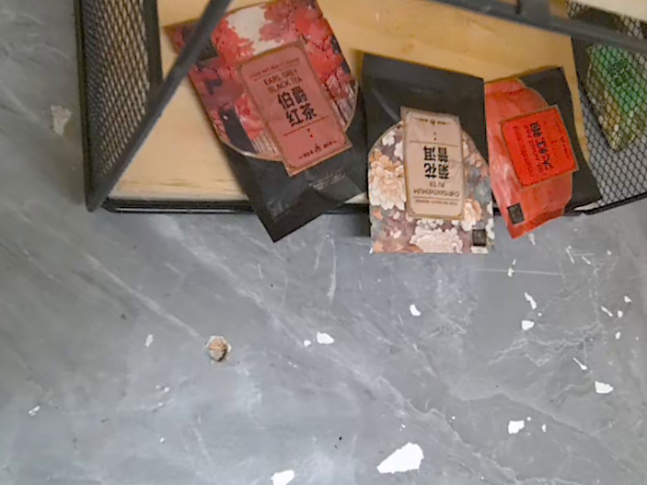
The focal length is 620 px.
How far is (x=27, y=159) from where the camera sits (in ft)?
0.76

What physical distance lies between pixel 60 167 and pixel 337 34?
140 millimetres

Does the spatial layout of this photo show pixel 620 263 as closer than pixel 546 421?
No

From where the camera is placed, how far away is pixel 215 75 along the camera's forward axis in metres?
0.26

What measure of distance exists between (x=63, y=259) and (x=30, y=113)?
0.173ft

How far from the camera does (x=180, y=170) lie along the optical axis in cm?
24.6

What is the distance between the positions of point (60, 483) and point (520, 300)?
0.820 ft

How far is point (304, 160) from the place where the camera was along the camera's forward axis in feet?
0.87

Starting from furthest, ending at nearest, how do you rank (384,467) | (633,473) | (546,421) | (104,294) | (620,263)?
(620,263) > (633,473) > (546,421) > (384,467) > (104,294)

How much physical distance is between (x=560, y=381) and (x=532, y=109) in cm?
14.7

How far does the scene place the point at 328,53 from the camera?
29.0cm

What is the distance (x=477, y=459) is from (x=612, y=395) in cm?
11.9

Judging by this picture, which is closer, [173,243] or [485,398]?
[173,243]

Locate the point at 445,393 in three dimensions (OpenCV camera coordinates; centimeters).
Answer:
(6.2, 7.2, 30.8)

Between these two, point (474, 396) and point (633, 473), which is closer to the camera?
point (474, 396)

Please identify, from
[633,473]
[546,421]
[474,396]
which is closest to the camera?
[474,396]

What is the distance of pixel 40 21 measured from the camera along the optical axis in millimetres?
244

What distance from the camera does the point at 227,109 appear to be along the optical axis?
0.26m

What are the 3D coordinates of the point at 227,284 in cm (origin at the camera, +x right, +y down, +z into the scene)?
(-4.0, 1.7, 26.1)

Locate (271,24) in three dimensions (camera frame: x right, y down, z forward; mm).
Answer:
(-23, -89, 278)

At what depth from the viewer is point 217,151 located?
0.25 metres

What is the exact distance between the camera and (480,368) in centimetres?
32.4

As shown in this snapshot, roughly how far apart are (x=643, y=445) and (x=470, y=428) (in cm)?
14.6
